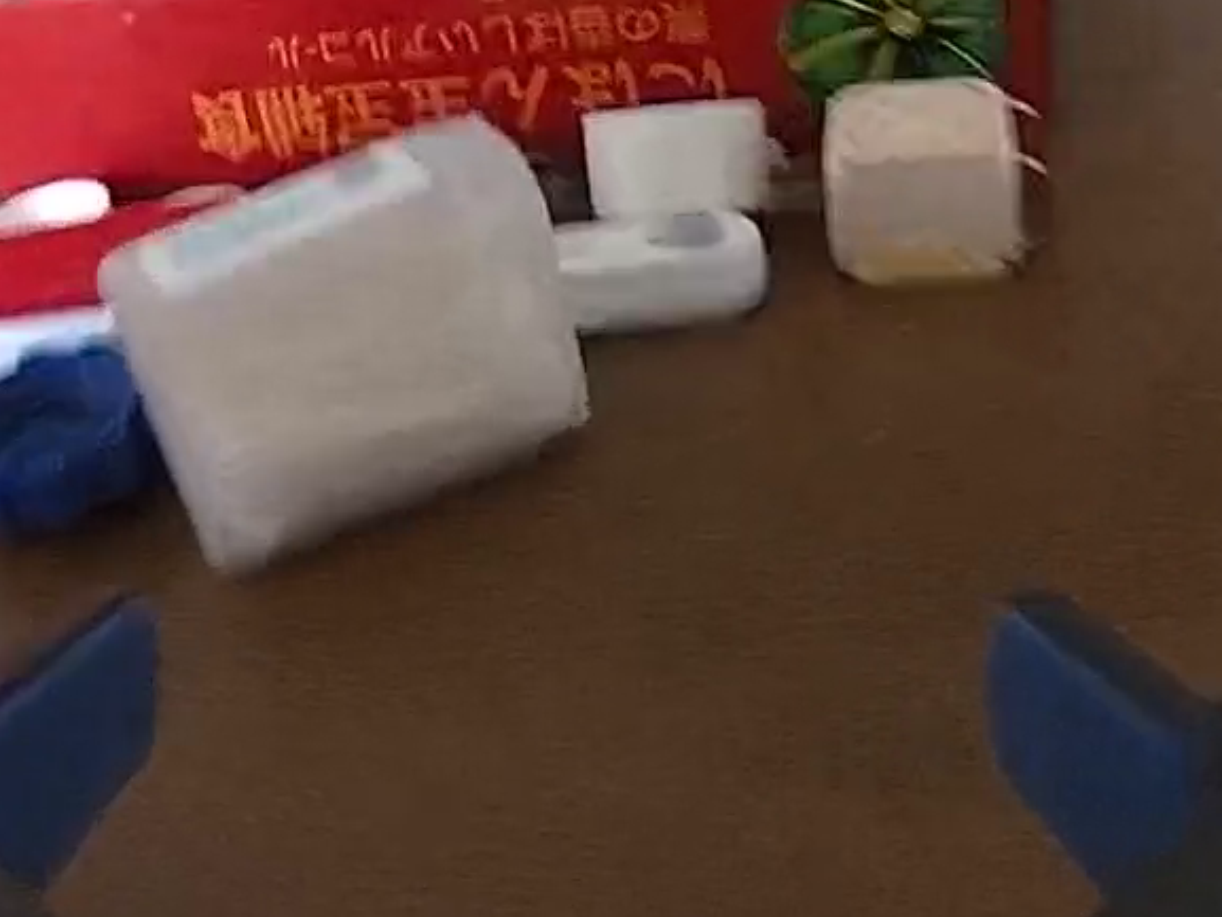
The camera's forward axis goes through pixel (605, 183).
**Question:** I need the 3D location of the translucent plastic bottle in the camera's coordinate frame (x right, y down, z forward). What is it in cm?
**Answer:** (-4.3, 1.9, 29.4)

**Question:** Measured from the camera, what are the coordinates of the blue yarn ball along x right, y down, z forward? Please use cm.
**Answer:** (-11.9, 4.5, 33.2)

